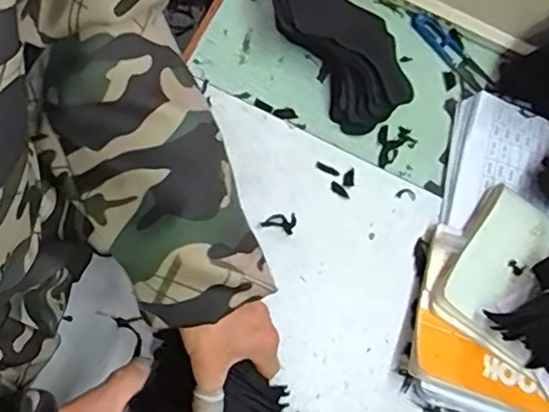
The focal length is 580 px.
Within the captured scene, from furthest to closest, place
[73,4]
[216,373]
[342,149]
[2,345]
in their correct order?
[342,149] → [216,373] → [2,345] → [73,4]

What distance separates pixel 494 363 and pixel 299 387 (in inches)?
6.70

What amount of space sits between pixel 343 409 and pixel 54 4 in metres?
0.39

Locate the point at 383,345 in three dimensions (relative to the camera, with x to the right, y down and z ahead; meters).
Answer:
(0.095, 0.125, 0.524)

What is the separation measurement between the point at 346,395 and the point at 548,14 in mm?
404

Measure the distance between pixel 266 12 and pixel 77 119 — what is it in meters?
0.31

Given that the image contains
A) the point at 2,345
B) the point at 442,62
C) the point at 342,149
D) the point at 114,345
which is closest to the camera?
the point at 2,345

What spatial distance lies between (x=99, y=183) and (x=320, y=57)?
31.3 centimetres

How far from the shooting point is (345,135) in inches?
23.00

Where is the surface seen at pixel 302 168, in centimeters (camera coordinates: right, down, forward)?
(2.5, -3.4, 55.9)

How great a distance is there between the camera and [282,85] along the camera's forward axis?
1.946 feet

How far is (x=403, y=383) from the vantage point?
1.691 feet

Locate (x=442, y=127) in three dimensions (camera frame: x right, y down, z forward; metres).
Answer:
(0.165, -0.078, 0.614)

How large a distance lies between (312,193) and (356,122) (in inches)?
3.33

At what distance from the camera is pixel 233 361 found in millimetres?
401

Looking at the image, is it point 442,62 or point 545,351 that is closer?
point 545,351

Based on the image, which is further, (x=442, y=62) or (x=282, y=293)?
(x=442, y=62)

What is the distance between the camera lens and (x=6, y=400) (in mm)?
365

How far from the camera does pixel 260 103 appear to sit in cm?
57.7

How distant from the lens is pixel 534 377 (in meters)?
0.52

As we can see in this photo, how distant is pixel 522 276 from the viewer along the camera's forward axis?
53.4cm

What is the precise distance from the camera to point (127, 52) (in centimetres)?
33.8
